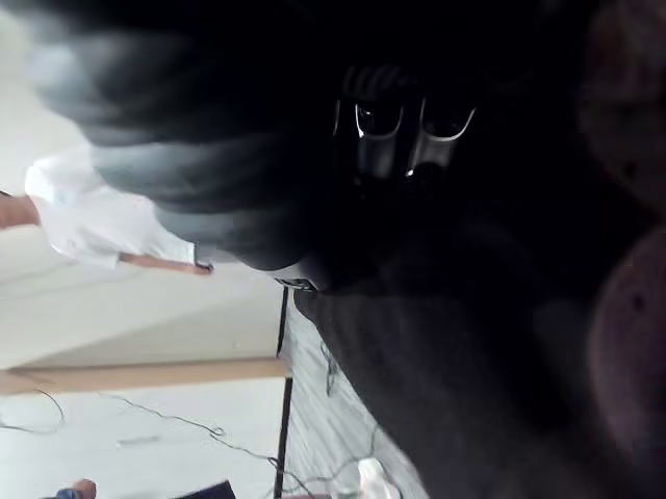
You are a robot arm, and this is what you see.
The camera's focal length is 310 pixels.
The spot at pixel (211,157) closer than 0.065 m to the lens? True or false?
false
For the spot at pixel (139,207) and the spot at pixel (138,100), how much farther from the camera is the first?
The spot at pixel (139,207) is farther from the camera than the spot at pixel (138,100) by 1.079 m.
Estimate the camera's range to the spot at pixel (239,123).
Along the camera's viewing axis, the spot at pixel (239,123) is 0.085 m out.
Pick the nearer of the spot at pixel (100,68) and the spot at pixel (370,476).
The spot at pixel (100,68) and the spot at pixel (370,476) differ in depth, and the closer of them is the spot at pixel (100,68).
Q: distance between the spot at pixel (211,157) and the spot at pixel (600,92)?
Measured point to point, the spot at pixel (211,157) and the spot at pixel (600,92) are 0.135 m apart.
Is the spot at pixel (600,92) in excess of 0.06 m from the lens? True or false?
true
